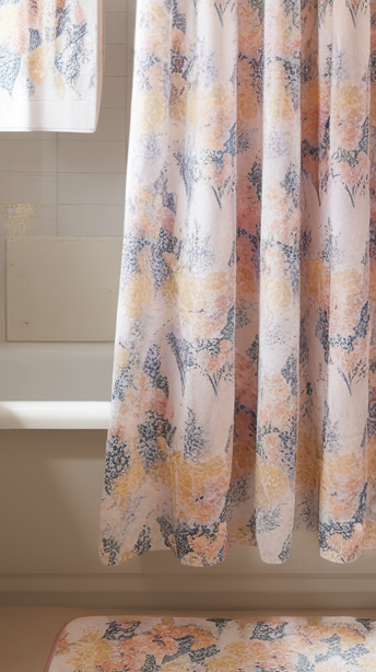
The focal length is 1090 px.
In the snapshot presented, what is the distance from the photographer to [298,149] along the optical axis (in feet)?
7.52

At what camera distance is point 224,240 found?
2.33 metres

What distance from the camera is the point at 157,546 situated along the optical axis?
2.50 m

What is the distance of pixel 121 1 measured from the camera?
3195mm

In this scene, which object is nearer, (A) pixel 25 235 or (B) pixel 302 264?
(B) pixel 302 264

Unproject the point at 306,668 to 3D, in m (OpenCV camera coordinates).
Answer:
(0.25, 0.69, 2.30)

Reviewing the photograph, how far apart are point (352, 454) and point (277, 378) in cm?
24

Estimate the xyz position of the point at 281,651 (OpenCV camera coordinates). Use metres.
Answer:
(0.20, 0.68, 2.36)

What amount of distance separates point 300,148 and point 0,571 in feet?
3.88

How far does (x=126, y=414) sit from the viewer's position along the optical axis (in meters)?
2.41

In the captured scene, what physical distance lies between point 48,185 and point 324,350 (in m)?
1.22

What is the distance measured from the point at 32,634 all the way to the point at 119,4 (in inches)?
71.1

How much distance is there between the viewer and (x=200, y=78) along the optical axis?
2.29 metres

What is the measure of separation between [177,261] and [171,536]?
2.07ft

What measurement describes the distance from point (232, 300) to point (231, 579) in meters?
0.68

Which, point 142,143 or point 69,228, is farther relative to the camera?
point 69,228

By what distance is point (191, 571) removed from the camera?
8.40 feet

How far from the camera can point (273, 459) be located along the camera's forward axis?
239cm

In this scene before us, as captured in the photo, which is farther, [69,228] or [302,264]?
[69,228]

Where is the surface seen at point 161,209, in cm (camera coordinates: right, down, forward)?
(-6, -28, 238)

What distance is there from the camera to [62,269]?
333 cm
